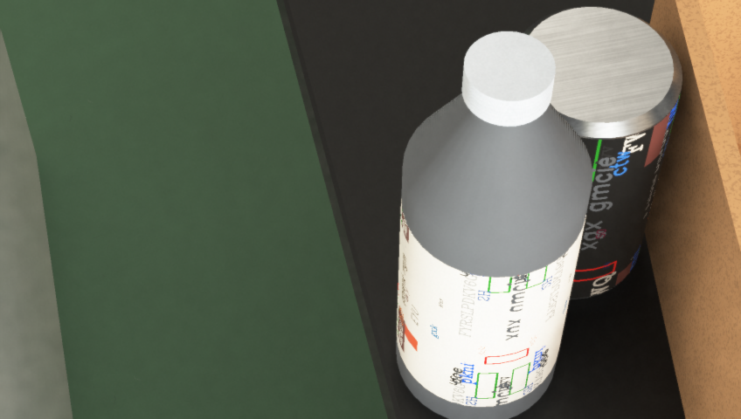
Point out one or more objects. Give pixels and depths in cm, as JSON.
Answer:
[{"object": "bottle", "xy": [489, 236], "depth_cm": 54.2}]

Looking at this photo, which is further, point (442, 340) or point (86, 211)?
point (86, 211)

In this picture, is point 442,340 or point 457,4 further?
point 457,4

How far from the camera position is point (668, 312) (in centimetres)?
67.0

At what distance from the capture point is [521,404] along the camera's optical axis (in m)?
0.647

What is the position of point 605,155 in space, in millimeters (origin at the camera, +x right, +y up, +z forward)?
(89, 20, 596)

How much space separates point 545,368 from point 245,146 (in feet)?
2.964

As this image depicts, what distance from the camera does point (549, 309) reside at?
0.592 meters

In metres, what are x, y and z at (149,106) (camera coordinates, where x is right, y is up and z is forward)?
(-0.215, 0.100, 1.538)

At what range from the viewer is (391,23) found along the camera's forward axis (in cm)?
77.7

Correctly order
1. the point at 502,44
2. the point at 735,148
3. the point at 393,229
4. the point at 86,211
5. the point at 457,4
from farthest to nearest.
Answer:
the point at 86,211, the point at 457,4, the point at 393,229, the point at 735,148, the point at 502,44

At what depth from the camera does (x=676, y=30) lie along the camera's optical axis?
0.626 meters

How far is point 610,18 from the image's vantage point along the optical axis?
616 mm

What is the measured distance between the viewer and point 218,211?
4.813ft

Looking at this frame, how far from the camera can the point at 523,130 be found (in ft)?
1.725

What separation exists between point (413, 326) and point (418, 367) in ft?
0.089

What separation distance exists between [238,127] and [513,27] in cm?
77.4
